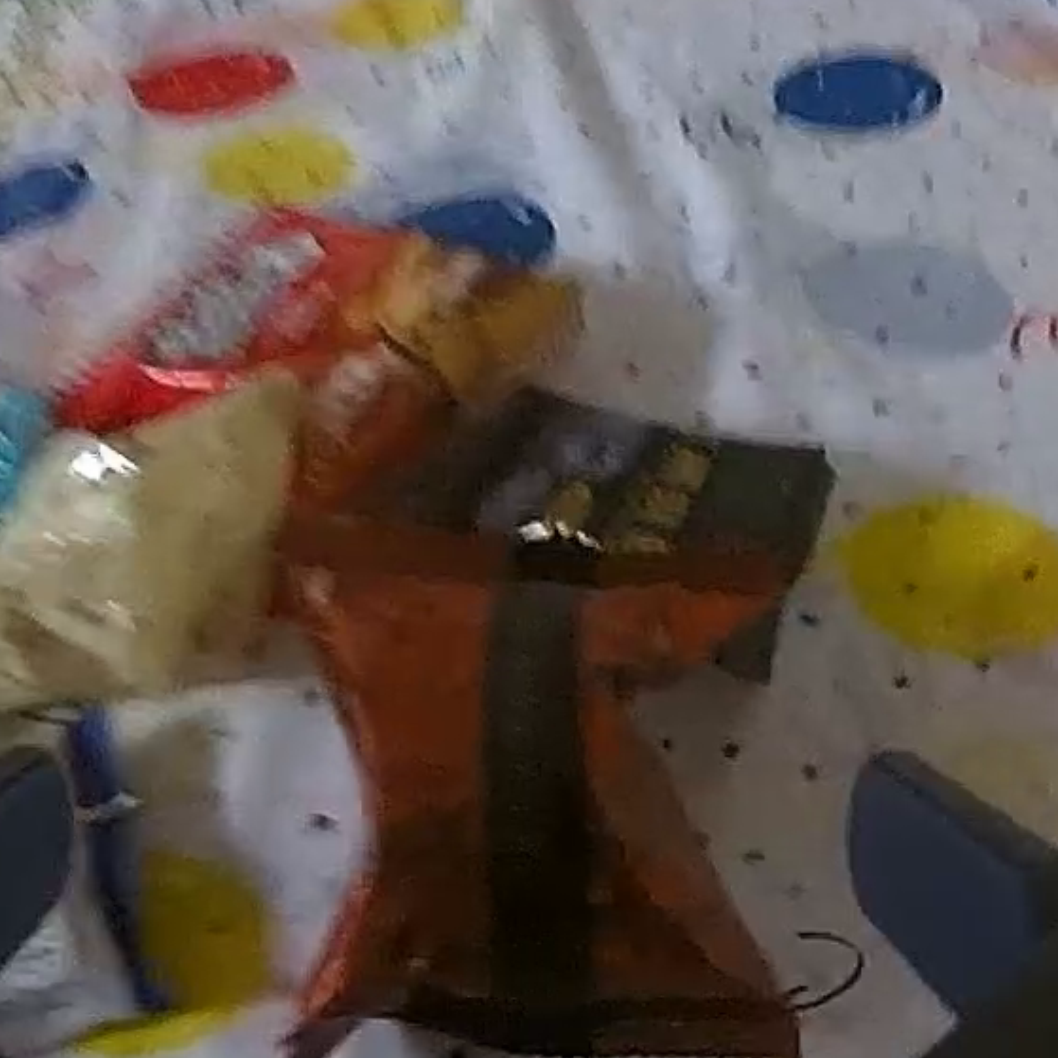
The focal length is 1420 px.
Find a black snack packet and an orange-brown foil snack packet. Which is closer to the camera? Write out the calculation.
Black snack packet: at (546, 470), depth ≈ 27.6 cm
Orange-brown foil snack packet: at (534, 905), depth ≈ 19.9 cm
Compare the depths: 19.9 < 27.6
Answer: orange-brown foil snack packet
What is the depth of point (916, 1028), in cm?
21.3
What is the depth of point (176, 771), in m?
0.264
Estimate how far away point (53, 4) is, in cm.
48.7
